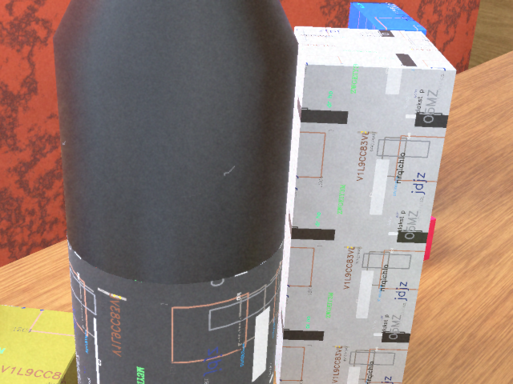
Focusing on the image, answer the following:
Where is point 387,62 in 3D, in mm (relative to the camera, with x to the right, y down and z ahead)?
(62, -62, 348)

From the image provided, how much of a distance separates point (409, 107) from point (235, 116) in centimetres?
13.8

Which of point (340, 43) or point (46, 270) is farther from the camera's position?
point (46, 270)

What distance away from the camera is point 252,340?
0.290 m

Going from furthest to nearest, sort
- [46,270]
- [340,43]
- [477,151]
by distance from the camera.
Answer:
1. [477,151]
2. [46,270]
3. [340,43]

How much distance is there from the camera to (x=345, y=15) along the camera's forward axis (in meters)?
1.229

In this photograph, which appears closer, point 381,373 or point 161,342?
point 161,342

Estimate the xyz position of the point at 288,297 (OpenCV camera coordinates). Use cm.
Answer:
(1.8, 5.7, 39.8)

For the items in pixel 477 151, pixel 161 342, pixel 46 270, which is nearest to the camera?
pixel 161 342

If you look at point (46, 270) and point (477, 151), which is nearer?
point (46, 270)

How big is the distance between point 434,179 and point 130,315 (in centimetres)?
17.5

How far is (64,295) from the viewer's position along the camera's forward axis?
0.520 metres

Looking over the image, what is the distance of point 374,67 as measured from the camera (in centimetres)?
34.2

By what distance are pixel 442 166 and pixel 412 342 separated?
311 millimetres

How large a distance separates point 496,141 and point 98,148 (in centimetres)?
67.1

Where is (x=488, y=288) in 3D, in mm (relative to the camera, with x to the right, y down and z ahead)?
(175, 73, 556)

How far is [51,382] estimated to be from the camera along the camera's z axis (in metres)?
0.397

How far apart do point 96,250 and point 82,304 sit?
0.031 metres

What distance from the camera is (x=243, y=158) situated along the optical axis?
0.249m

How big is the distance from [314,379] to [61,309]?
0.618 ft

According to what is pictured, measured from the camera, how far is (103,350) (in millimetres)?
285

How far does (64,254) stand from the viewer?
1.867 ft

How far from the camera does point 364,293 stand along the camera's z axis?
39.8 cm
